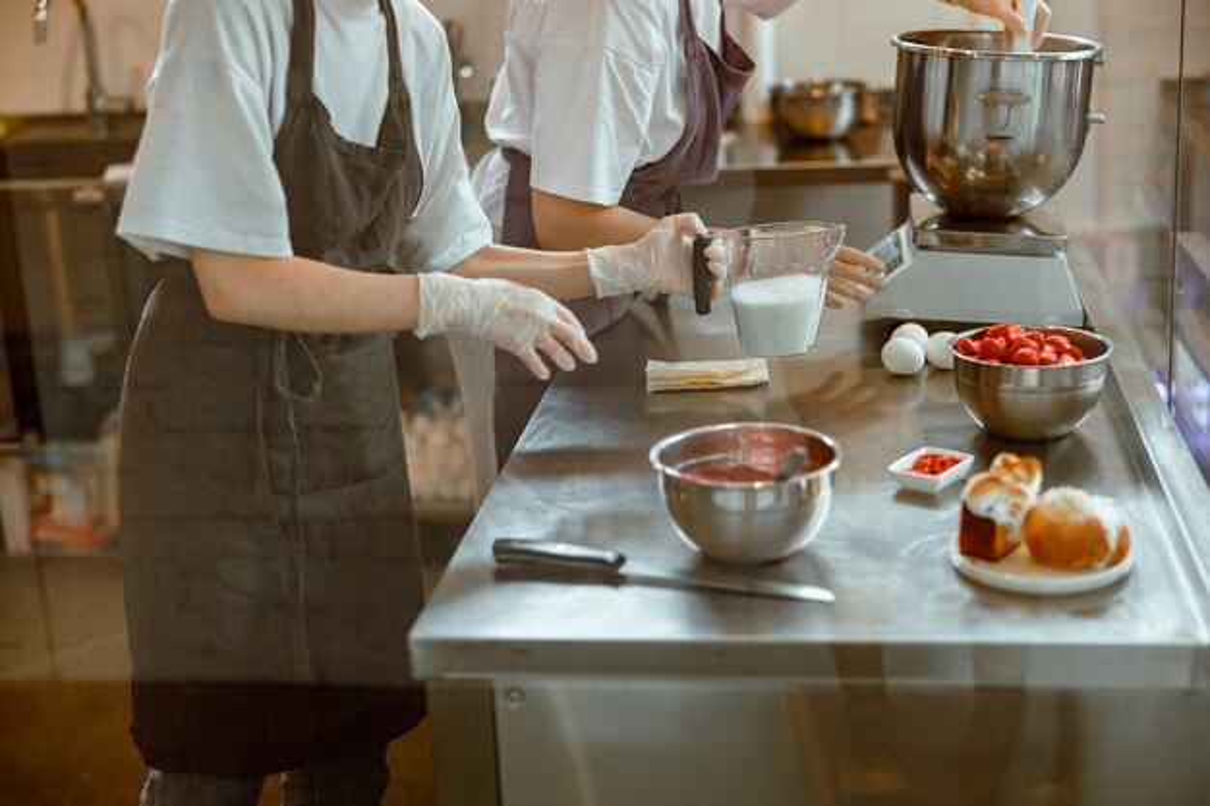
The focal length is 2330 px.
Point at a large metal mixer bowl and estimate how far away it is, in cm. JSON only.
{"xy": [990, 118], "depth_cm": 303.1}
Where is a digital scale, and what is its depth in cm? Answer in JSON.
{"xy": [977, 269], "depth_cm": 311.6}
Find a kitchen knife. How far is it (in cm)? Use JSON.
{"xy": [634, 573], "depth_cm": 242.1}
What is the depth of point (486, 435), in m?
3.30
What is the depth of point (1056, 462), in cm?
268.5
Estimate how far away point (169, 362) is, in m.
2.65
